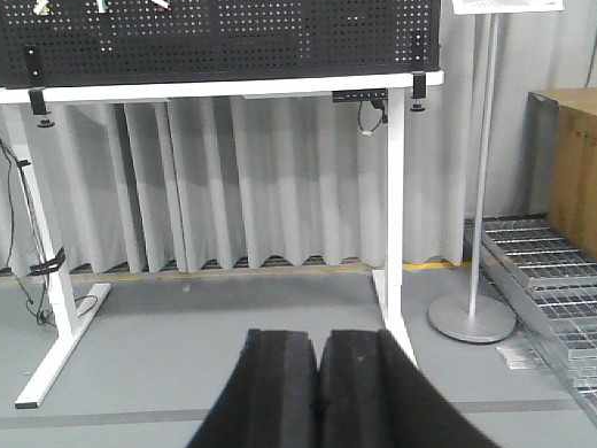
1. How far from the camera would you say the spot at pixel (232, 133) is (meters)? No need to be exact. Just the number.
2.1
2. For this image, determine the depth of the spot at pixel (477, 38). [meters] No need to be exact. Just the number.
2.0
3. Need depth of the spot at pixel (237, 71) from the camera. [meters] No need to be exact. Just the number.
1.3
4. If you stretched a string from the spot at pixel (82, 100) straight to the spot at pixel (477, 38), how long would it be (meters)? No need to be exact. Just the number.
1.4
